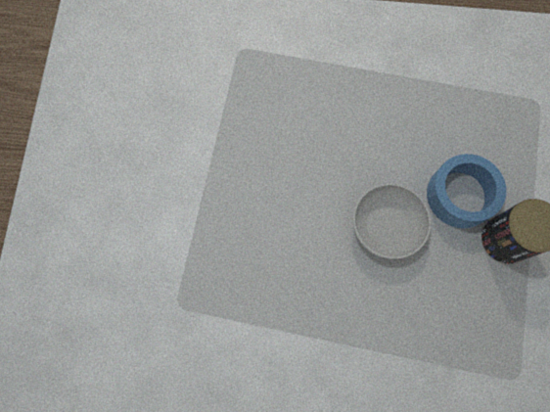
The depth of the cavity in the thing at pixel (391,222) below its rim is 3 centimeters.
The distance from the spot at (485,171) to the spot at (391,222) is 16 centimeters.
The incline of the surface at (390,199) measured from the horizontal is 40°.
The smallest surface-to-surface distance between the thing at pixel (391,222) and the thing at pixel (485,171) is 2 centimeters.
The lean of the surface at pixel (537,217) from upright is 90°.
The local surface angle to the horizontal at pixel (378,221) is 0°.
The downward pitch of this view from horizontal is 75°.
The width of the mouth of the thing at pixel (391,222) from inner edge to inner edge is 11 centimeters.
